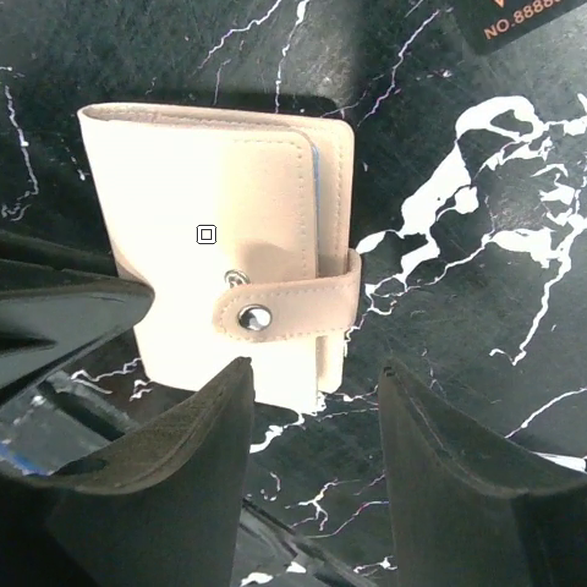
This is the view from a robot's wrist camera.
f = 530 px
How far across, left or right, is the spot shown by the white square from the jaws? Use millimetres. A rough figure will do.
33 mm to the left
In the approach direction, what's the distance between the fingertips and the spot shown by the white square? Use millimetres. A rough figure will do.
40 mm
